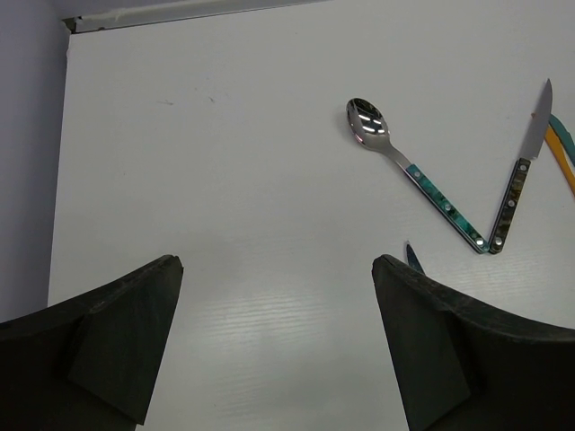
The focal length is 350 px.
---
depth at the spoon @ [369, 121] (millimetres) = 379
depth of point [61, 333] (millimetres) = 74
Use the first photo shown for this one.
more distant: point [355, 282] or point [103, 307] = point [355, 282]
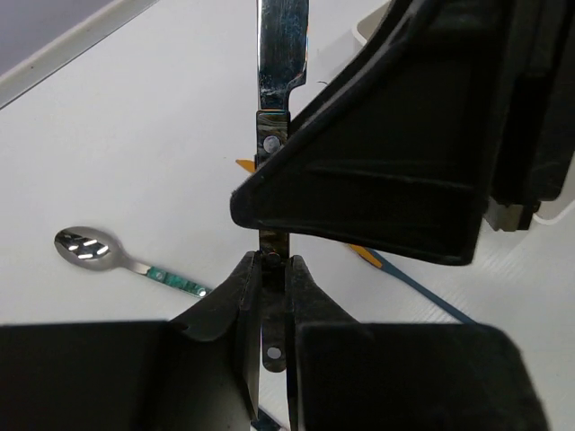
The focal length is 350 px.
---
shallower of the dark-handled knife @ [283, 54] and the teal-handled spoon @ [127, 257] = dark-handled knife
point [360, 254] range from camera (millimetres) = 356
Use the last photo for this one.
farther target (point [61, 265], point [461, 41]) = point [61, 265]
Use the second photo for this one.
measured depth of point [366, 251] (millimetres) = 356
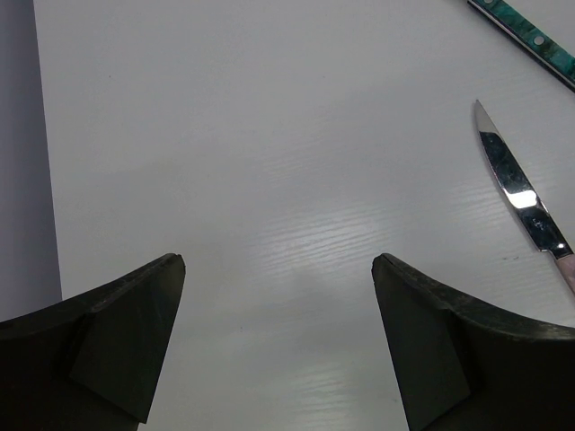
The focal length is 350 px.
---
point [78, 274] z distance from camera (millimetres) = 310
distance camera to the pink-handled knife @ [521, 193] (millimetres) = 235
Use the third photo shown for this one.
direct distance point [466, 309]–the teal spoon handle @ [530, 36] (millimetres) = 249
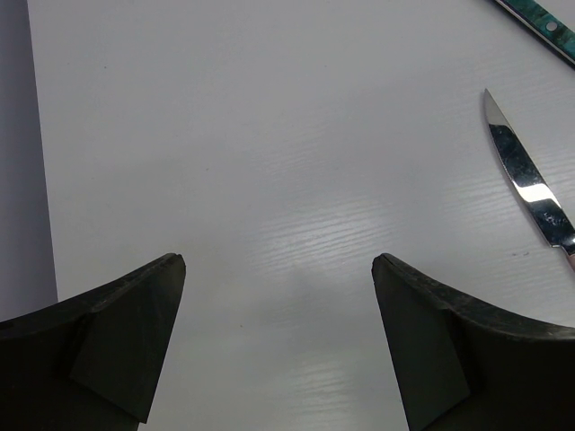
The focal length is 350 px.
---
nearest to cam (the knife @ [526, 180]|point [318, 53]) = knife @ [526, 180]
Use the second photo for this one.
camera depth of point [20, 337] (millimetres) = 34
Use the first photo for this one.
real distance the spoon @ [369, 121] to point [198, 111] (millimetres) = 200
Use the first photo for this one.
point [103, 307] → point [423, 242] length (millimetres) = 322
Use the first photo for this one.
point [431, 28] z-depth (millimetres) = 446
